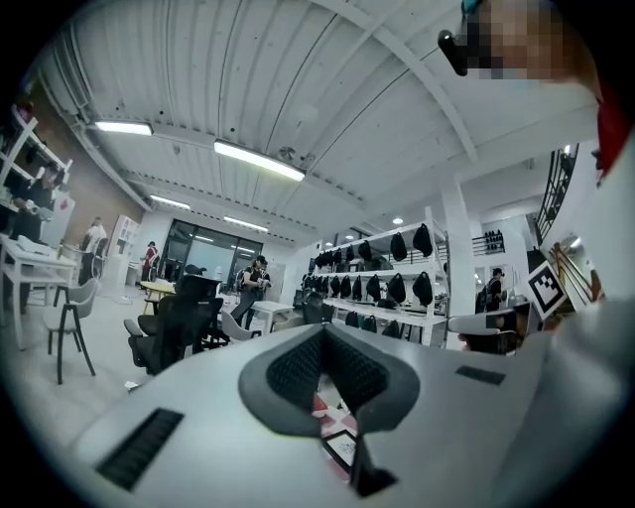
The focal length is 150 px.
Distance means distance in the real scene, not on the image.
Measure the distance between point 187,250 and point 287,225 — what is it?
129.39 inches

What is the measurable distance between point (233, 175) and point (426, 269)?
321.8 cm

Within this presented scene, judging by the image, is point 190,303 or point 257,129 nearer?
point 190,303

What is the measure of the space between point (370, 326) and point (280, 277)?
13.082 ft

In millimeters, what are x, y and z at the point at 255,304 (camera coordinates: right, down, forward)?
(-1075, 886, 2312)

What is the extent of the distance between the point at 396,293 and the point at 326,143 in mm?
1886

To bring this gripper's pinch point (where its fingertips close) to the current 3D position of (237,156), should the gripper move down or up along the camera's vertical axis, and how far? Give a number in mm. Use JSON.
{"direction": "up", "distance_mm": 1208}

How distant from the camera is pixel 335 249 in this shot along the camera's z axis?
2.327 m

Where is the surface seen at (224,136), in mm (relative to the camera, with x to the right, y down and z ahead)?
(-1318, -1596, 1563)

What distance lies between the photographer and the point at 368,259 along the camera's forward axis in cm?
168.7

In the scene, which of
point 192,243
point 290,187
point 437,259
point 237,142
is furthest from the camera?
point 192,243

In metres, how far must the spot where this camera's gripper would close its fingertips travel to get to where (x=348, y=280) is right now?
1.822

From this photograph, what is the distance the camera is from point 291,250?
510.0cm

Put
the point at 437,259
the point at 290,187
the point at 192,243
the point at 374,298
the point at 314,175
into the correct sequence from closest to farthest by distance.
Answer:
1. the point at 437,259
2. the point at 374,298
3. the point at 314,175
4. the point at 290,187
5. the point at 192,243

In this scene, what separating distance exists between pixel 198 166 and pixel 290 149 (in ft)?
6.989

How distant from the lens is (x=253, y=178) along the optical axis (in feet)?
8.078

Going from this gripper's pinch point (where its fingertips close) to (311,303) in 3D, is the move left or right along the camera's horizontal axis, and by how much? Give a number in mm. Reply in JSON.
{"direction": "left", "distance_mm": 111}

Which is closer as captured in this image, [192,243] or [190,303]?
[190,303]

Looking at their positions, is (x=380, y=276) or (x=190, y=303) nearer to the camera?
(x=190, y=303)

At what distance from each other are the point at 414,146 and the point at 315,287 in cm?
251.3

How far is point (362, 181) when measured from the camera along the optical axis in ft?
7.295

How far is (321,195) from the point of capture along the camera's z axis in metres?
2.792

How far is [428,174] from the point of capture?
167.5 cm

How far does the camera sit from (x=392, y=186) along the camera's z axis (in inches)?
86.26

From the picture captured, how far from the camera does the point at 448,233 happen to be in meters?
1.323

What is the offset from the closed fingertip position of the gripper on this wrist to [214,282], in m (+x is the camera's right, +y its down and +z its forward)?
(-0.710, 0.155, 0.762)

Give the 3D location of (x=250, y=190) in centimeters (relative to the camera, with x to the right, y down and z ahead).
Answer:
(-145.6, -126.9, 285.9)
